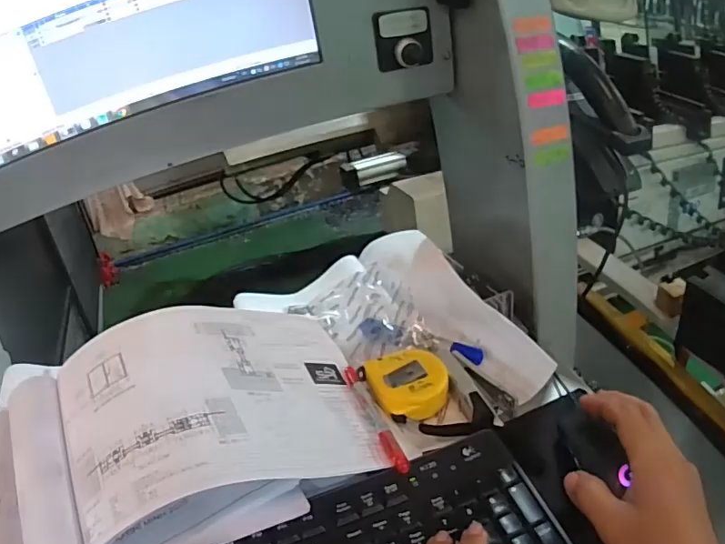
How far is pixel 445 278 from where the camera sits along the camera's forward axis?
56.6cm

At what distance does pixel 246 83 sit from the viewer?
18.77 inches

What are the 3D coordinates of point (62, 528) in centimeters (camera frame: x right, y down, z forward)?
(-19.5, 17.1, 30.6)

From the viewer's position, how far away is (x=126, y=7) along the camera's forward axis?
39.0cm

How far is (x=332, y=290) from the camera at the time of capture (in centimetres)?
65.6

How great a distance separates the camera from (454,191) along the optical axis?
68.3cm

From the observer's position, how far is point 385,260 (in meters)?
0.657

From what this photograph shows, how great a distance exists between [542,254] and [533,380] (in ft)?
0.431

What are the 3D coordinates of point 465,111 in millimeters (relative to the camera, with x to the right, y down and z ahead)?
(116, -171, 580)

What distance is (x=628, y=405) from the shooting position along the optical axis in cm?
37.1

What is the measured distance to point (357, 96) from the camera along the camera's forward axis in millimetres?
521

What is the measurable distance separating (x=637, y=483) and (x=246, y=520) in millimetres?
277

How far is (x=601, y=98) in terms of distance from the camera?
0.529 metres

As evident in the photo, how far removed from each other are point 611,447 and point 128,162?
46.3 cm

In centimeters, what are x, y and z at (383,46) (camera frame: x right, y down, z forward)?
(2.9, -21.4, 50.5)
